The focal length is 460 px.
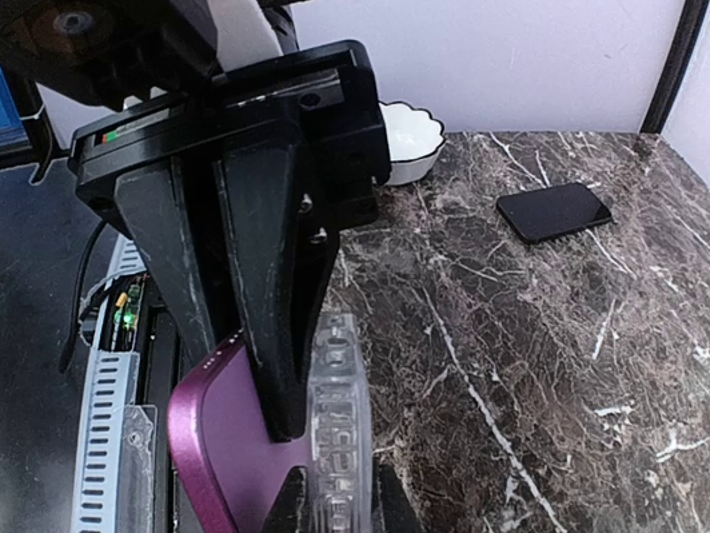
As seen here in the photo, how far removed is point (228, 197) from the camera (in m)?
0.111

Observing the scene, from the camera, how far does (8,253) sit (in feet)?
1.417

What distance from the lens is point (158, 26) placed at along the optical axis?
0.220 feet

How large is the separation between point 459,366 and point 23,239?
502 millimetres

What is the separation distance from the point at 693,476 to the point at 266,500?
1.292 feet

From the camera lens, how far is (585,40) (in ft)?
1.898

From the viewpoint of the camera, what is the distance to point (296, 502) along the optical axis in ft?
0.247

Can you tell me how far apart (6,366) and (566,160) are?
2.331 feet

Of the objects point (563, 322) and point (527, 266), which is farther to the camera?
point (527, 266)

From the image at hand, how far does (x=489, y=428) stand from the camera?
33.4 centimetres

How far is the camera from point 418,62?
22.78 inches

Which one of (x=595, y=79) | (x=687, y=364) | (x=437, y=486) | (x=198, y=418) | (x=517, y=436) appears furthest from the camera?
(x=595, y=79)

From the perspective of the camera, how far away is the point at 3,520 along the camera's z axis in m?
0.248

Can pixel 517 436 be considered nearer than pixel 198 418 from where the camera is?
No

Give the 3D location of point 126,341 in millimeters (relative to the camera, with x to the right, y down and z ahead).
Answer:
(-204, 68, 370)

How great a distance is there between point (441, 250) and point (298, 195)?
1.172ft

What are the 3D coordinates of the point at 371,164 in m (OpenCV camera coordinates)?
(0.006, -0.033, 0.147)

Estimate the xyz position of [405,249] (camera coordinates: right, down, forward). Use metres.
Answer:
(0.050, -0.017, 0.458)

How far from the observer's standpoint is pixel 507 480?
1.002ft

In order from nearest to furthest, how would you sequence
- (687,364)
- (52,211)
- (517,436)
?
(517,436) → (687,364) → (52,211)

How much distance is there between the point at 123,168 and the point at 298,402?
80mm

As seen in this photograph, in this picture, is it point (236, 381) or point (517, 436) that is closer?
point (236, 381)

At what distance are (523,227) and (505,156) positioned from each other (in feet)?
0.474
